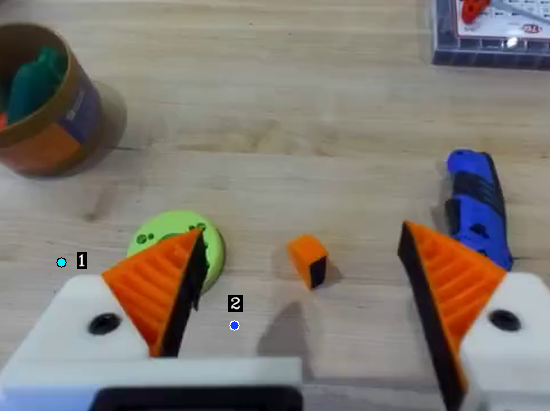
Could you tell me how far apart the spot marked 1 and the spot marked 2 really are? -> 0.189 m
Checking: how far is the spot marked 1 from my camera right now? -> 0.431 m
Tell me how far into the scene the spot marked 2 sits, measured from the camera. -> 0.390 m
